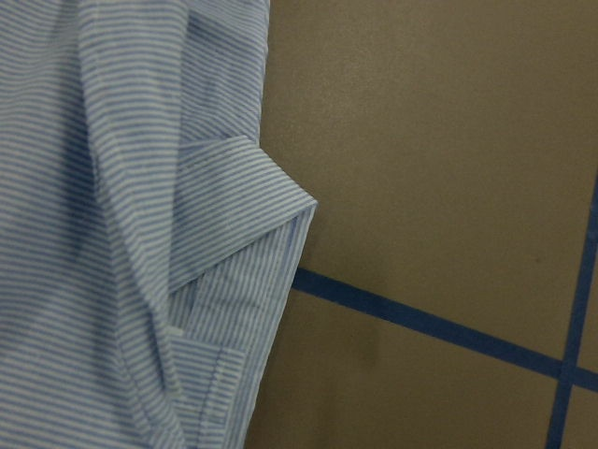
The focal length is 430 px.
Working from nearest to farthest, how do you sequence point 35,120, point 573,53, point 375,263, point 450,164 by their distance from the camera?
point 35,120, point 375,263, point 450,164, point 573,53

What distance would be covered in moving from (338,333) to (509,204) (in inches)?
4.70

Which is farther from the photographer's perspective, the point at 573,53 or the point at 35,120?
the point at 573,53

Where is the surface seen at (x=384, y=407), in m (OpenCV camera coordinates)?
(0.039, 0.084, 0.197)

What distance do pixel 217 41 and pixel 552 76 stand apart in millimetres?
196

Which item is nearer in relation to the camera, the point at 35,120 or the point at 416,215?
the point at 35,120

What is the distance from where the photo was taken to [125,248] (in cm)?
16.0

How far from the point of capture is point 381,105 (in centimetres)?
21.5

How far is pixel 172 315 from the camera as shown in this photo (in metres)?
0.17

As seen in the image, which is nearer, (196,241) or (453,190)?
(196,241)

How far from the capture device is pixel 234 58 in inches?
7.52

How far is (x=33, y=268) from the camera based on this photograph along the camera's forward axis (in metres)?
0.16

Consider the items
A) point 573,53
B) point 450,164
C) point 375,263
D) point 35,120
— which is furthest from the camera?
point 573,53

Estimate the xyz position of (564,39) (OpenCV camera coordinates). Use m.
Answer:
(0.160, -0.111, 0.261)

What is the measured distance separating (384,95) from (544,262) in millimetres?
126

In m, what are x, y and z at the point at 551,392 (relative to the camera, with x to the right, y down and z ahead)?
(0.133, 0.089, 0.228)

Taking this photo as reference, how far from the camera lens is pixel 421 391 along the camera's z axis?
204 mm

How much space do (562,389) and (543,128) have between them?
0.14 m

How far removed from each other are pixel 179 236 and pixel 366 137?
100 mm

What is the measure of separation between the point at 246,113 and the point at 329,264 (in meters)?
0.08

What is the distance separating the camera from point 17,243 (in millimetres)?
154

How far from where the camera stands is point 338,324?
195 mm

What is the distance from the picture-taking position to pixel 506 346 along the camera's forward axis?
22.2cm
